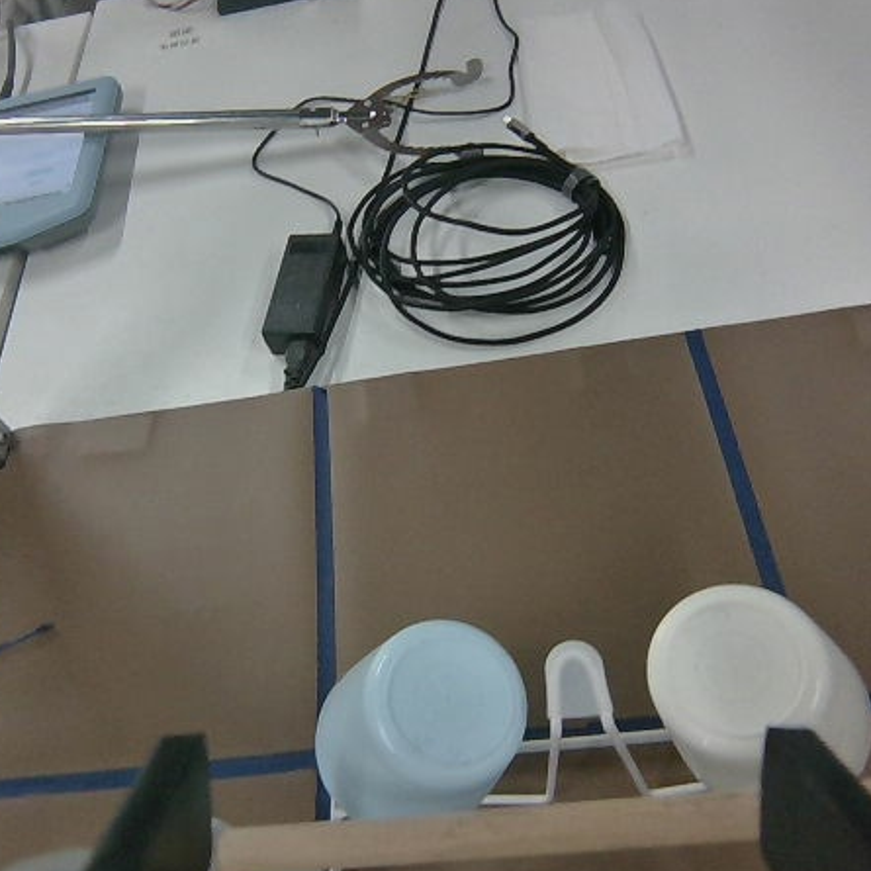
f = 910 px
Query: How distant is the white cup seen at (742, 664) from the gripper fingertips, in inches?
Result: 6.8
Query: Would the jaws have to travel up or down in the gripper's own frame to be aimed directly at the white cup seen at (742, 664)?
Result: down
